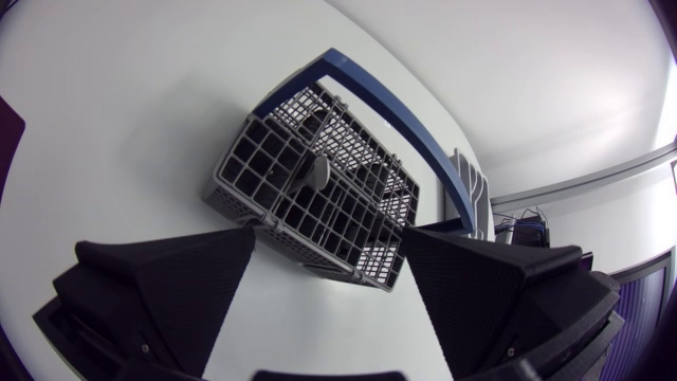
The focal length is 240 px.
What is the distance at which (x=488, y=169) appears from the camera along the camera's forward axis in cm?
106.2

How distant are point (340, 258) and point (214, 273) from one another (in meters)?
0.155

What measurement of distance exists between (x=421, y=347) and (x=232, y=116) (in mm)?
607

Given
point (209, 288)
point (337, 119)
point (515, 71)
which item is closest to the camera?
point (209, 288)

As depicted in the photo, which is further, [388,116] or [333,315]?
[333,315]

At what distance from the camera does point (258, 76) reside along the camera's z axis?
1.111 ft

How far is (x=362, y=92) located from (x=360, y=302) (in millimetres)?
339

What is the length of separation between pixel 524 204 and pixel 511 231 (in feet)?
1.620

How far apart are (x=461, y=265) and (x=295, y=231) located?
146 mm

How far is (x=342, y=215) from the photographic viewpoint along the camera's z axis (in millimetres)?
230

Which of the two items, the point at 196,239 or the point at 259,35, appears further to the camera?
the point at 259,35

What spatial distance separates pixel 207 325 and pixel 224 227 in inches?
8.47

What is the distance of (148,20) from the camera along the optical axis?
0.234m

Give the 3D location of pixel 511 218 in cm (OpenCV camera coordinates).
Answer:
(120.2, 30.2, 122.3)

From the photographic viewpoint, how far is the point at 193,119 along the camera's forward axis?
26.5 centimetres

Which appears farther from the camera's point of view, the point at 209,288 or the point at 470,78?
the point at 470,78

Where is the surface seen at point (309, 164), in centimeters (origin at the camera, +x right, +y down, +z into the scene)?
(-1.7, -0.7, 21.5)

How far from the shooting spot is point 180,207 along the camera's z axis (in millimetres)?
234

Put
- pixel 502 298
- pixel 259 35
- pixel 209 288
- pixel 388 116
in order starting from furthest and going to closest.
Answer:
pixel 259 35 > pixel 388 116 > pixel 209 288 > pixel 502 298

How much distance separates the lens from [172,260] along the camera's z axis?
49mm

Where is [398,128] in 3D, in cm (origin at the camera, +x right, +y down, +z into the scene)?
(4.5, -2.8, 14.8)

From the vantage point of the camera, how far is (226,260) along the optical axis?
3.11 inches

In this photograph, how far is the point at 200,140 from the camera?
26.7 cm
